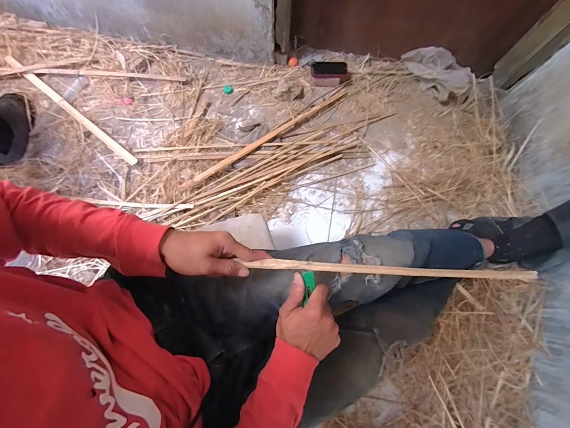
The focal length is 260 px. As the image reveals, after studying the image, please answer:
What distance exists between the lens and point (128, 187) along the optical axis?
900mm

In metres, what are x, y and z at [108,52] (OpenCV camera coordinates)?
(-0.689, -0.629, 1.026)

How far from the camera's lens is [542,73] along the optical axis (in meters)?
0.885

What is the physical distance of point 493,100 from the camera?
100.3 centimetres

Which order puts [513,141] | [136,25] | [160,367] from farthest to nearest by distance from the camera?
[136,25] > [513,141] > [160,367]

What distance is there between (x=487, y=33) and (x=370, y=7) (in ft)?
1.385

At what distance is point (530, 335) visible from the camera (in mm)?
733

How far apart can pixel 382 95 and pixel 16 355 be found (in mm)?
1162

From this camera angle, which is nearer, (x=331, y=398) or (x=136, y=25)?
(x=331, y=398)

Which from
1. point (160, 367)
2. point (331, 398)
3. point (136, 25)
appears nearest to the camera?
point (160, 367)

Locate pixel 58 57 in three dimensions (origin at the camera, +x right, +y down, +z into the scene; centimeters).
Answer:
(-89.1, -61.4, 103.6)

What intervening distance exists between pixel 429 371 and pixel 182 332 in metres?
0.713

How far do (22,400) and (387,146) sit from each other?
1.038m

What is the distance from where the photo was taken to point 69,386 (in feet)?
0.769

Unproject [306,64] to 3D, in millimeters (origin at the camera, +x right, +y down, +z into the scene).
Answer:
(85, -600, 1056)

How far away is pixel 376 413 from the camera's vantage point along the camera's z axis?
73.2 cm

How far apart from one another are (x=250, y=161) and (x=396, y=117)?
58.9 cm

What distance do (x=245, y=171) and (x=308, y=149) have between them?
0.236 metres

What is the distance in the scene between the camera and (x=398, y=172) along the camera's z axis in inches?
36.81

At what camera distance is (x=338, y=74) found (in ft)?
3.273

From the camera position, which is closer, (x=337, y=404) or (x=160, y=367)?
(x=160, y=367)

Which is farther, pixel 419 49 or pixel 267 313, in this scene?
pixel 419 49

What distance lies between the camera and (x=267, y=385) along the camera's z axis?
37.5 centimetres
